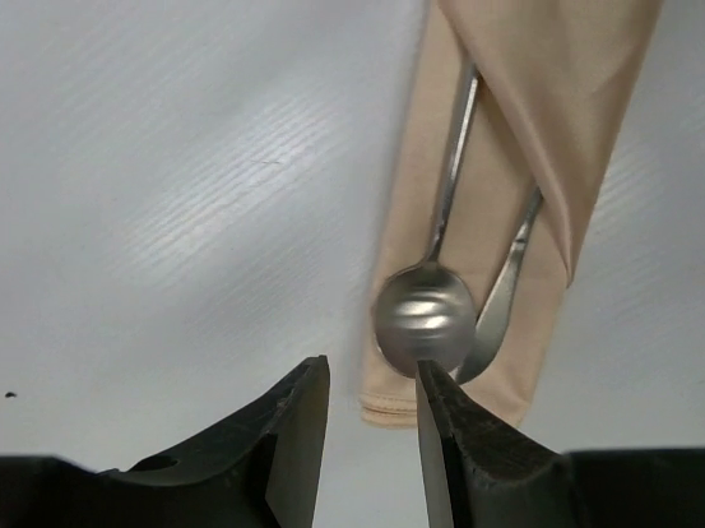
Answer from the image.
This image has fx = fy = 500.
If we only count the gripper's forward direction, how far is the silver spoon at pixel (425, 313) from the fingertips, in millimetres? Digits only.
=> 57
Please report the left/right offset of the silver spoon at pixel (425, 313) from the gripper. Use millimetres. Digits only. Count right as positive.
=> 22
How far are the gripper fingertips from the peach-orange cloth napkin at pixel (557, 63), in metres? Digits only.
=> 0.135
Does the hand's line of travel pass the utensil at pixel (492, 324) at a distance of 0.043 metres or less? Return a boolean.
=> false
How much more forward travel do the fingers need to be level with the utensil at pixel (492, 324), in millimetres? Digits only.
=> 59
